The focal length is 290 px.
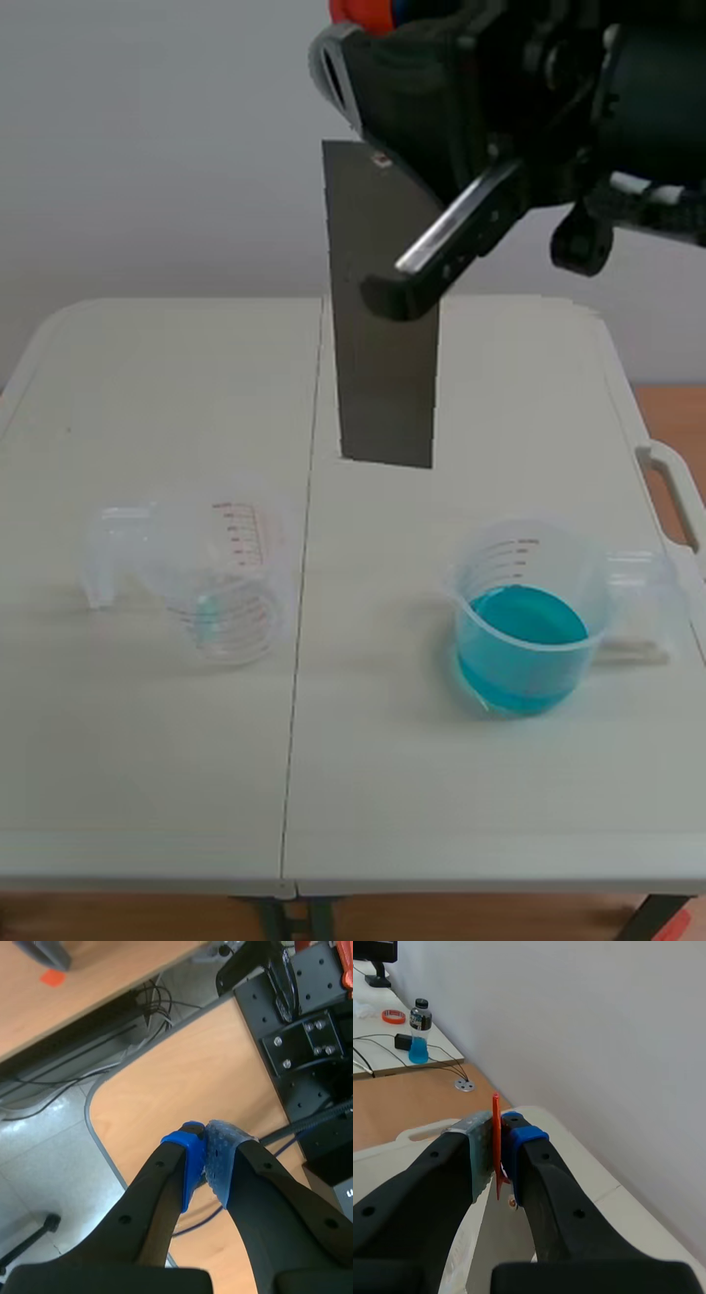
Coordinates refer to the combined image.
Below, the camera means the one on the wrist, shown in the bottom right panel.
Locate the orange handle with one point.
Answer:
[496,1113]

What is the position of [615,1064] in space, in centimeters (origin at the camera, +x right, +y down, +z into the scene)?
(20.1, -12.3, 67.5)

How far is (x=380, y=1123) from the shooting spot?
0.79 metres

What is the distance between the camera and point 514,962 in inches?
32.38

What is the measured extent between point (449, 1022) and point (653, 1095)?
90.0cm

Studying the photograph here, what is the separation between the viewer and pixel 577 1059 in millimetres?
752

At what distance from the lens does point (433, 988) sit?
1.22 meters

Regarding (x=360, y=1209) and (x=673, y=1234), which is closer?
(x=360, y=1209)

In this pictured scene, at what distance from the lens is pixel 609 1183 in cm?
57.5

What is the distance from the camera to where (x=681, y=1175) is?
0.62 m

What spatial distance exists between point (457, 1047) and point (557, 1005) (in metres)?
0.57

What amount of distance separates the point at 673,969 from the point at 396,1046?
0.92m

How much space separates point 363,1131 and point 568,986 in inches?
25.68

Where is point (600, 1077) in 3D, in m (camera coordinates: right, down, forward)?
(0.176, -0.099, 0.714)

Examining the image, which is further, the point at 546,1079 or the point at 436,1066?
the point at 436,1066

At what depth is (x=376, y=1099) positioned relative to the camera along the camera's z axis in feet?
2.79

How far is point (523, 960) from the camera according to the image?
2.602 feet

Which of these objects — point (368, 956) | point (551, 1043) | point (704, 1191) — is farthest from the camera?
point (368, 956)
